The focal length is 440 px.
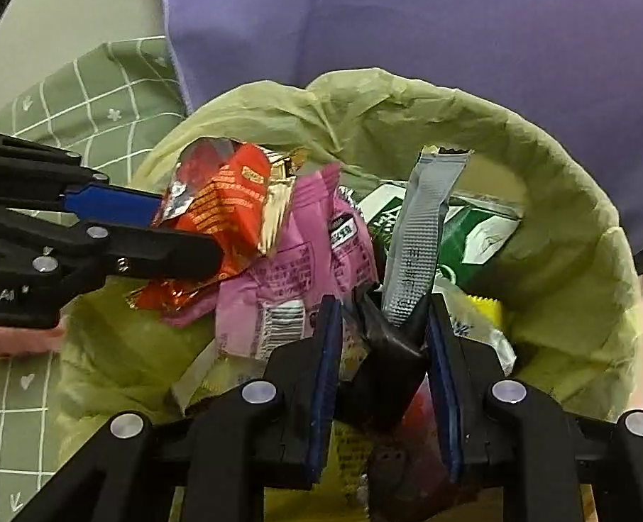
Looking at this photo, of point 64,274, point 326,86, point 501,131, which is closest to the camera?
point 64,274

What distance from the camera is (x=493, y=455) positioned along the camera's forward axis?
6.8cm

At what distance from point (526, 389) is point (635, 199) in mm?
425

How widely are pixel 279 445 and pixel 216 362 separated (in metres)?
0.095

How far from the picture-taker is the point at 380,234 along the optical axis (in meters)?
0.171

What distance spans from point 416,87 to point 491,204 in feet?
0.208

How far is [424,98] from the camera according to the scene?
7.14 inches

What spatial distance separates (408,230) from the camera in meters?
0.116

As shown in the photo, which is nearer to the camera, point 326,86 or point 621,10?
point 326,86

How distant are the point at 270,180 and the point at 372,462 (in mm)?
105

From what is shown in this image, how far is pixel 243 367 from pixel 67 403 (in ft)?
0.243

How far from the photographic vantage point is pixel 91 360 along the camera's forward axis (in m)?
0.158

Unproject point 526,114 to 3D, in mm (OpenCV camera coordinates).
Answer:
(166, -117, 315)

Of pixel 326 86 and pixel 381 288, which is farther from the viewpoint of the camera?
pixel 326 86

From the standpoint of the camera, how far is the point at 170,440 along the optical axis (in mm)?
79

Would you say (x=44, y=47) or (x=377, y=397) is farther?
(x=44, y=47)

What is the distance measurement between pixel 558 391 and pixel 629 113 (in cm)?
35.7

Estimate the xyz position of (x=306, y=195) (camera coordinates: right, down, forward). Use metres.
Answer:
(-0.006, -0.025, 0.164)

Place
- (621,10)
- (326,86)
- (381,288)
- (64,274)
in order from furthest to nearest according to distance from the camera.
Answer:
(621,10) → (326,86) → (381,288) → (64,274)

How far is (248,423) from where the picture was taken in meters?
0.076

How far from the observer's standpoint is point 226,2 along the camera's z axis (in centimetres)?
26.4

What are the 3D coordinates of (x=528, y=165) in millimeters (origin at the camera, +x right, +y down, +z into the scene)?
(79, -35, 152)

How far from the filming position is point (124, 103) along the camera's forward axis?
1.235 feet
